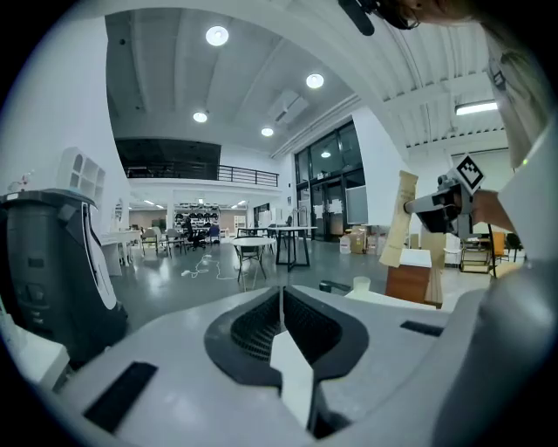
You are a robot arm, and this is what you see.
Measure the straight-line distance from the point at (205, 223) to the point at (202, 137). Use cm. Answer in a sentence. The point at (205, 223) and the point at (202, 137) sit about 407cm from each other.
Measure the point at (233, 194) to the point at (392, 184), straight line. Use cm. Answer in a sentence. Taking depth into account, the point at (233, 194) and the point at (392, 184) are 650cm apart.
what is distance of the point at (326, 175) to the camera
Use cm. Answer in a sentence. Judging by eye, the point at (326, 175) is 501cm from the camera.
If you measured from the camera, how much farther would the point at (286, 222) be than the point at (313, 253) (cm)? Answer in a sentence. The point at (286, 222) sits deeper in the scene than the point at (313, 253), by 354cm.
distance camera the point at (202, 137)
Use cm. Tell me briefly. The scene depth at the point at (202, 137) is 505cm.
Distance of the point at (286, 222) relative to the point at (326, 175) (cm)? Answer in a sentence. The distance of the point at (326, 175) from the point at (286, 222) is about 314cm.
